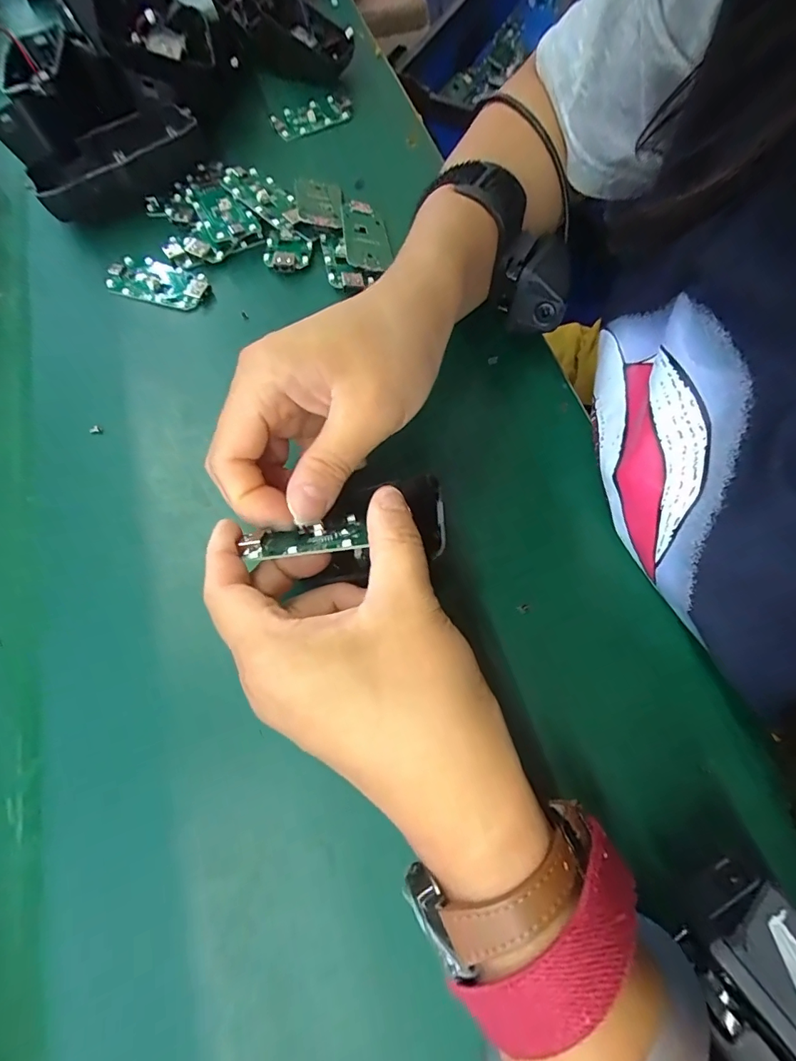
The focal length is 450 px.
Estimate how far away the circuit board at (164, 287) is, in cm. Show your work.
Endpoints: (108, 269), (209, 296)
Physical size ≈ 6.5 cm
Apparent size = √((209 − 108)² + (296 − 269)²) = 105 px
Depth = focal length × physical size / apparent size = 450 × 6.5 / 105 = 27.9 cm
